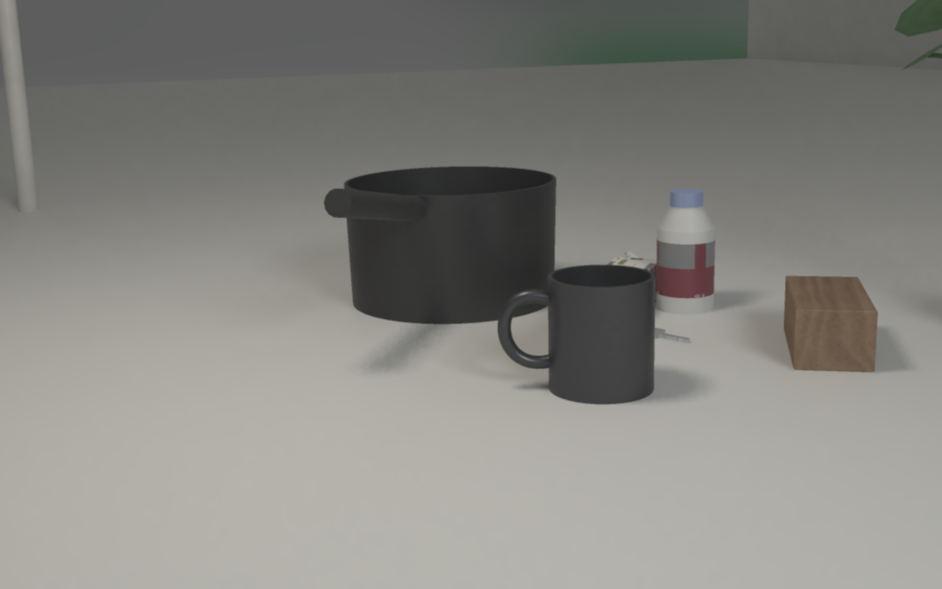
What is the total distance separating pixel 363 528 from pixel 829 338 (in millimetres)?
420

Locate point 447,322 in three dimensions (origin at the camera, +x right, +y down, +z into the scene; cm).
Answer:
(-2.1, 2.5, 105.9)

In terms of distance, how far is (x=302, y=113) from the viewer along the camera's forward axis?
11.057ft

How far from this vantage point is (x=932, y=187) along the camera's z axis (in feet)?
5.780

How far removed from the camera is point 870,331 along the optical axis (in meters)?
0.884

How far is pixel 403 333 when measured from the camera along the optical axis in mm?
1031

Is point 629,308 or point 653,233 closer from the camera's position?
point 629,308

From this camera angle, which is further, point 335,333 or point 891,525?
point 335,333

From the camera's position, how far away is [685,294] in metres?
1.067

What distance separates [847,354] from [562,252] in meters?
0.509

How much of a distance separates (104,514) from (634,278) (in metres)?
0.408

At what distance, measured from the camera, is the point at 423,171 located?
1.217 meters

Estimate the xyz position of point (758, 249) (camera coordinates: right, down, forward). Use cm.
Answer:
(32.4, -5.0, 134.5)

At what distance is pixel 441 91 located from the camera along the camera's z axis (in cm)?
412.1

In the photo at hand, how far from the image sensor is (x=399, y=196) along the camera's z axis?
98.2 cm

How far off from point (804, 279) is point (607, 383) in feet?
0.821

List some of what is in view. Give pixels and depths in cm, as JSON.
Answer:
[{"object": "mug", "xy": [592, 333], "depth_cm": 82.4}, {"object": "block", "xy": [829, 324], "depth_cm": 88.9}]

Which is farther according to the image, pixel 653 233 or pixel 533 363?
pixel 653 233
